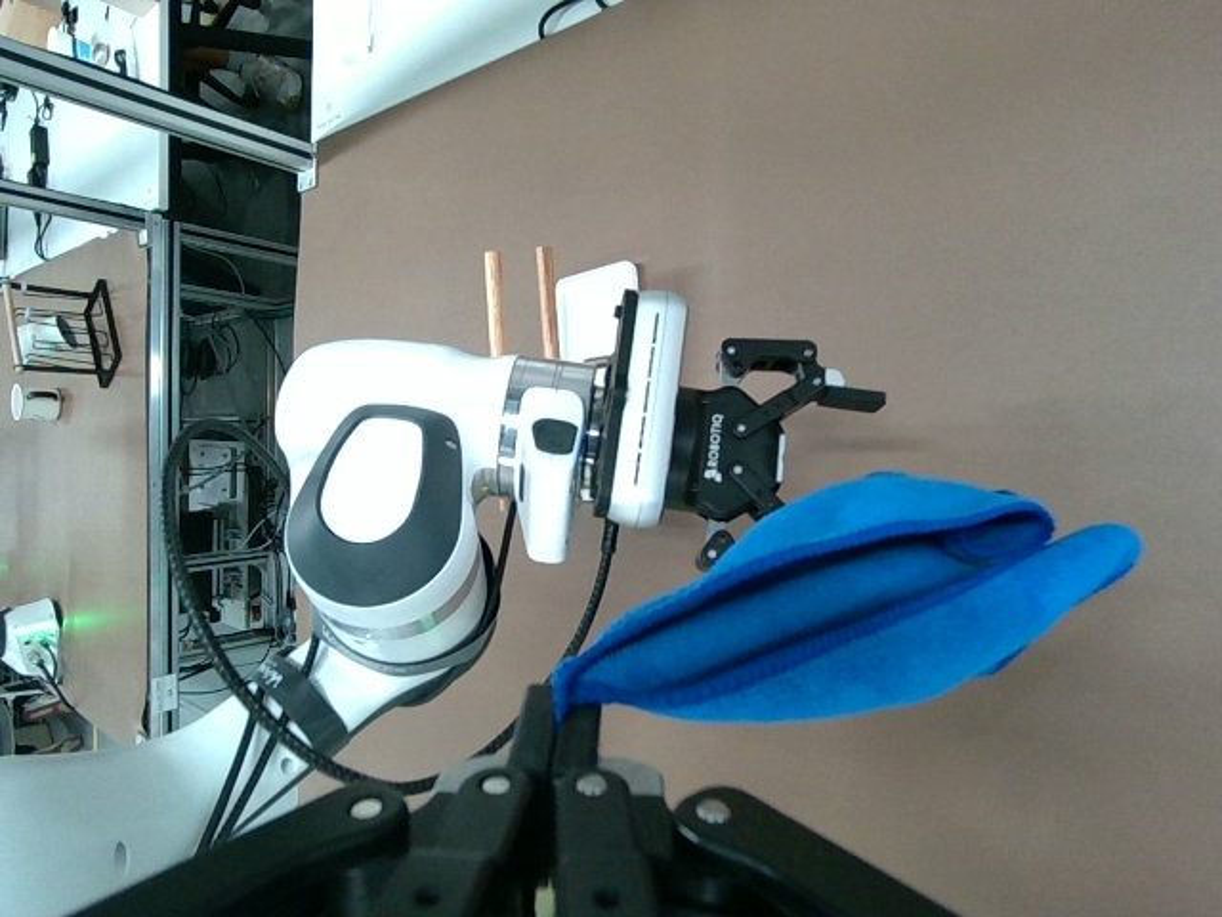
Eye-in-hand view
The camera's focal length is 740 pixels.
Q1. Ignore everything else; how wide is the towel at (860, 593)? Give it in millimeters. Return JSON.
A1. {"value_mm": 58}

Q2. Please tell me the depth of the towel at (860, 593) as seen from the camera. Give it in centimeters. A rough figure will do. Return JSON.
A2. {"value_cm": 19}

